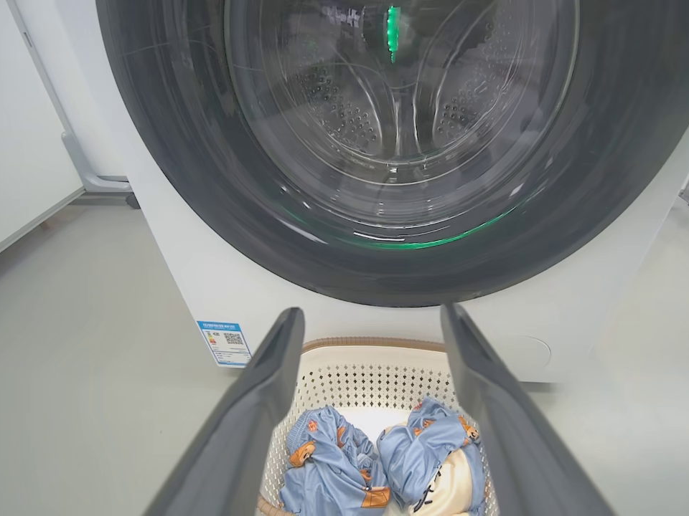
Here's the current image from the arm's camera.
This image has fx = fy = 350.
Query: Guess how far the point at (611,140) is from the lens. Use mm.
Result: 299 mm.
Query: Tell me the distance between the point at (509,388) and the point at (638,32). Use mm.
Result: 328 mm.
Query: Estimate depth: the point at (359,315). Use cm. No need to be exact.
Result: 50 cm.
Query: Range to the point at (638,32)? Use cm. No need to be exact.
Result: 25 cm.
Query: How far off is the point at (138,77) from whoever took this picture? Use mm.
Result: 327 mm.
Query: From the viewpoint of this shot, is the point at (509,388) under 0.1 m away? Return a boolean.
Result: True
